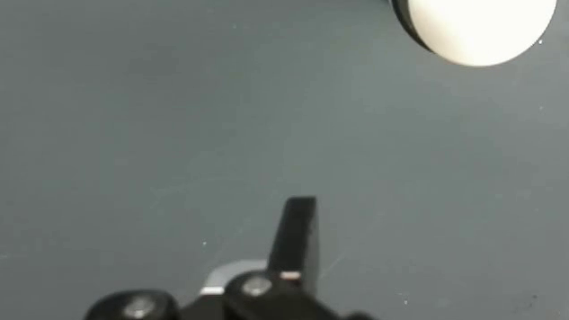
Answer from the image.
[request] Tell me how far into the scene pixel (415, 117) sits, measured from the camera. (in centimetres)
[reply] 37.8 centimetres
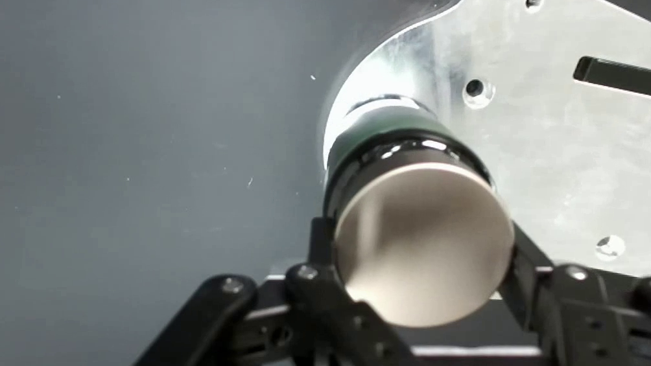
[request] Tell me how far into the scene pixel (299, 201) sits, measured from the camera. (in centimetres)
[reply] 29.7 centimetres
